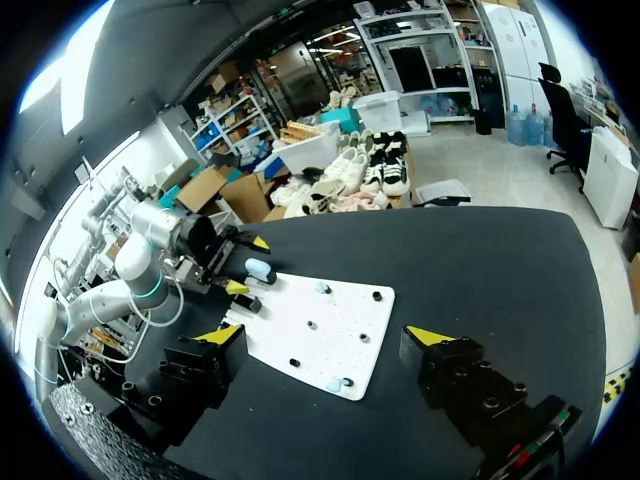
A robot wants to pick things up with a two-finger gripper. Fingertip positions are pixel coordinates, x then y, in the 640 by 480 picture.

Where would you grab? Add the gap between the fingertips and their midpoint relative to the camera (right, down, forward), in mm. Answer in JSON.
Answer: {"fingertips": [[319, 299], [328, 280]], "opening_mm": 34, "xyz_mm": [0, 60, 321]}

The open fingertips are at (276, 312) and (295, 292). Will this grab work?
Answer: No

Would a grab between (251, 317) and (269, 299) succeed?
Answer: Yes

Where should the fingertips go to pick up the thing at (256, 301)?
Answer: [[253, 317], [267, 300]]

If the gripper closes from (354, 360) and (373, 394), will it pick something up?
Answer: No

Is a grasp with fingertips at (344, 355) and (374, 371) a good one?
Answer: No

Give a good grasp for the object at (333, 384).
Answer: [[331, 376], [355, 394]]

